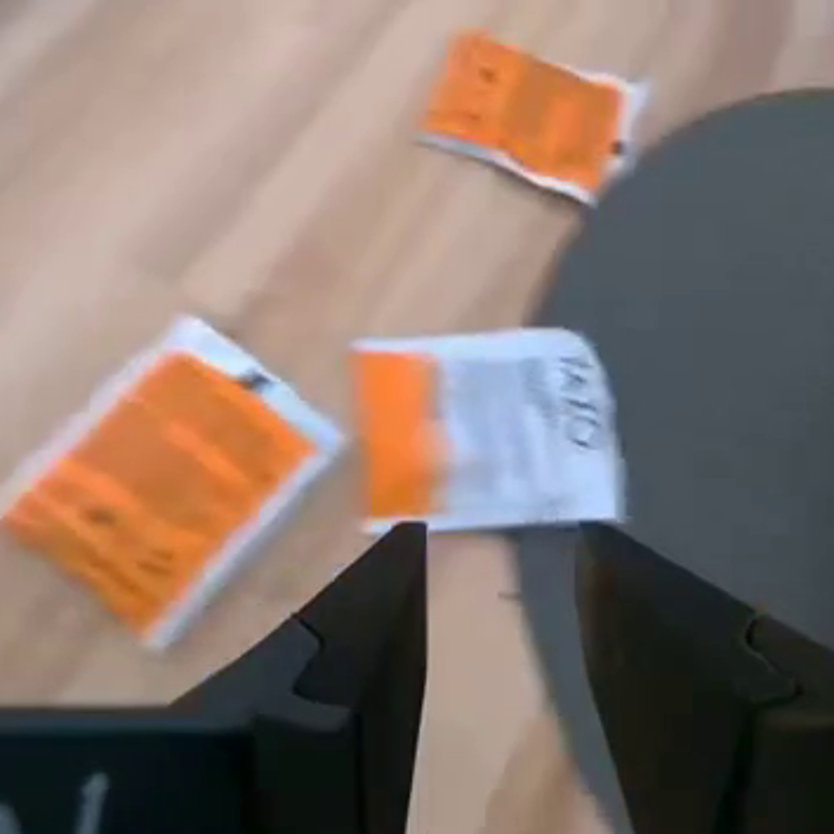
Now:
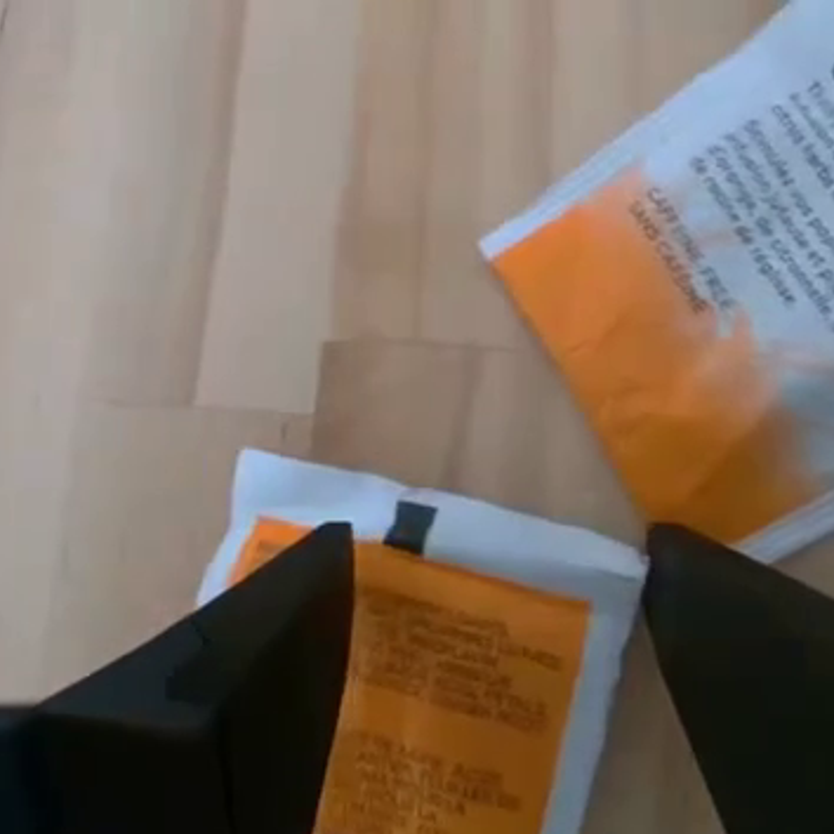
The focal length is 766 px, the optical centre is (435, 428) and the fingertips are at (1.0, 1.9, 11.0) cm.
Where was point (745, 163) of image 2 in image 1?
[475, 374]
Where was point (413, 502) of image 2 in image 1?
[262, 375]
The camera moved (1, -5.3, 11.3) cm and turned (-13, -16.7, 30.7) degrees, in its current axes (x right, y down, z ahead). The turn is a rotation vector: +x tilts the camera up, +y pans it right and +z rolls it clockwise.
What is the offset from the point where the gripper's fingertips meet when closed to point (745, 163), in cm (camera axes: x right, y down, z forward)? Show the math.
Match in image 1: (475, 374)
Lens distortion: small
Without the rotation = (475, 374) rotated by (13, 16.7, -30.7) degrees = (619, 116)
Shift in x = 619 - 745 = -126 px
Pixels from centre = 619 - 435 = 184 px
Depth = (focal length × move right - pixels from centre × move ahead) / shift = (766 × 1 - 184 × 11.3) / (-126) = (766 - 2079.2) / (-126) = -1313.2 / (-126) = 10.4 cm
Right of the camera = (x - centre x) × depth / focal length = (745 - 435) × 10.4 / 766 = 4.2 cm
Down from the camera = (y - centre y) × depth / focal length = (163 - 428) × 10.4 / 766 = -3.6 cm
From the fingertips = (right, down, depth) - fingertips = (4.2, -3.6, 10.4) - (1.0, 1.9, 11.0) = (3.2, -5.5, -0.6) cm
Between the fingers? no
